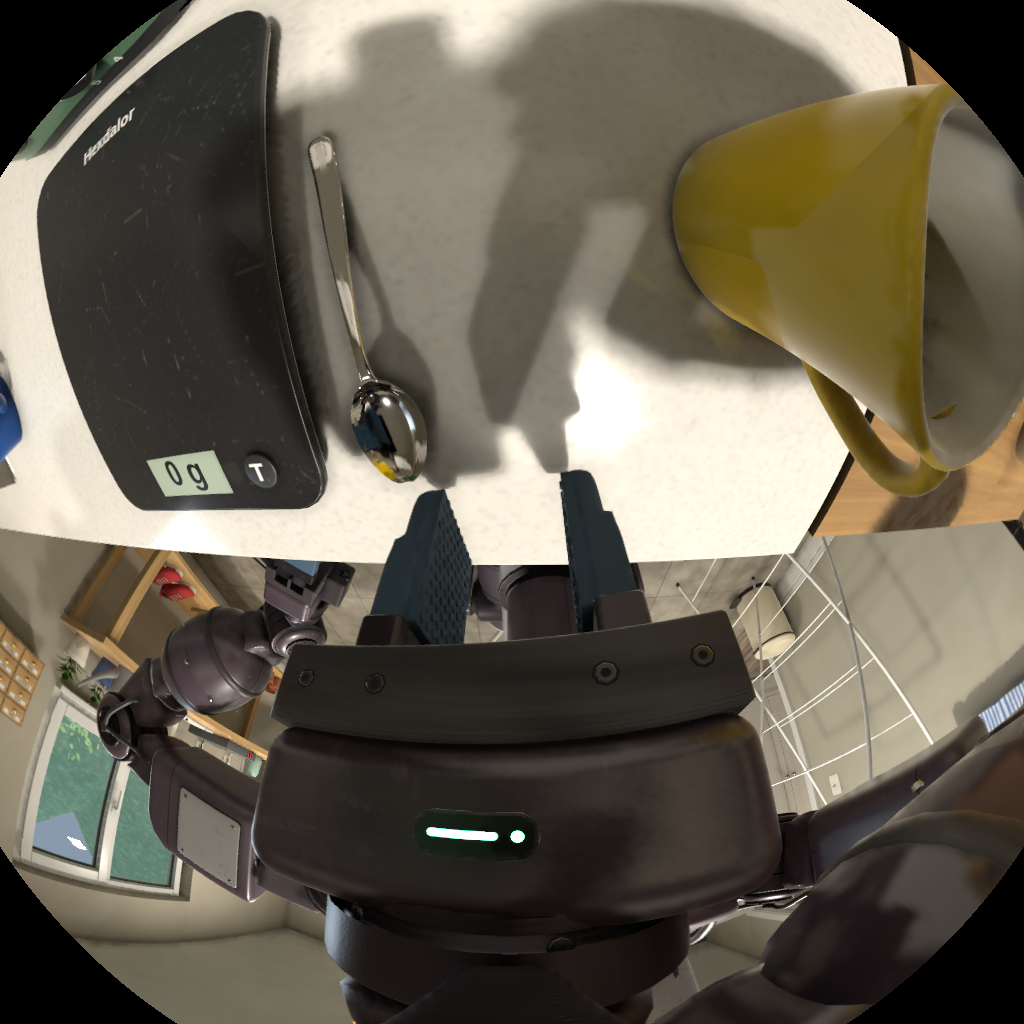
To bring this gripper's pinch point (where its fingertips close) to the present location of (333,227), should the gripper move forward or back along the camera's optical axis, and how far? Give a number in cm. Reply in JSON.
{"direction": "back", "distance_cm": 4.7}

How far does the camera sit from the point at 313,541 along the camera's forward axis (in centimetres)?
18.6

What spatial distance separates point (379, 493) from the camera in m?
0.164

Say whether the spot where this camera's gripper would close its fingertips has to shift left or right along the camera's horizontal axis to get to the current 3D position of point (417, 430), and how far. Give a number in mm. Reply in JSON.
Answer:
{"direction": "left", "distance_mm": 36}

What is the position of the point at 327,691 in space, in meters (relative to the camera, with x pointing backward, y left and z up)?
(-0.062, 0.037, -0.036)

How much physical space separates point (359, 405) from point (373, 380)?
0.015 metres

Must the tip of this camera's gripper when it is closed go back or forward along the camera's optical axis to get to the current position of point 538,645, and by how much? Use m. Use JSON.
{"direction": "back", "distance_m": 0.067}

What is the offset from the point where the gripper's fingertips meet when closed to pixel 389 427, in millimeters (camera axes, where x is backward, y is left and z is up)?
(-8, 49, 37)

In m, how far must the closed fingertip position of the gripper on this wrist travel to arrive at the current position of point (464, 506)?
0.044

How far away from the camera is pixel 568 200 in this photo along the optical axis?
0.086 metres

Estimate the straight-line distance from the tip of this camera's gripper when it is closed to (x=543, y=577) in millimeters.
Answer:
537

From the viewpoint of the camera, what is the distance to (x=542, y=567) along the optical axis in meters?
0.659

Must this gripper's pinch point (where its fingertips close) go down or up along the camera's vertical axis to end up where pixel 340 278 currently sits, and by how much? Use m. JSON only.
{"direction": "up", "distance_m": 0.079}

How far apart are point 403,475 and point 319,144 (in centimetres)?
13.4

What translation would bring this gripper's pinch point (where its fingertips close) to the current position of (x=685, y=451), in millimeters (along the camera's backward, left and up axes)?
(-17, -76, 30)

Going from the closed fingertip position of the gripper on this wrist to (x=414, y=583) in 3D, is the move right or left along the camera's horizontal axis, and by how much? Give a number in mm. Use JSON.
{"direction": "left", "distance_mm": 25}

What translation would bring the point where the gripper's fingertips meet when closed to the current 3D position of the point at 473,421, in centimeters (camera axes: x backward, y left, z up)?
(-0.9, 1.5, 3.9)

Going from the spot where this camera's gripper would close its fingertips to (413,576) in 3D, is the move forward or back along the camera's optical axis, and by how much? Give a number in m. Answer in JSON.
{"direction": "back", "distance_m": 0.038}

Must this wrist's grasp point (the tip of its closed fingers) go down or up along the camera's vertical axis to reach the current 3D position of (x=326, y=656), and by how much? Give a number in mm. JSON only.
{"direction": "down", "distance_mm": 28}
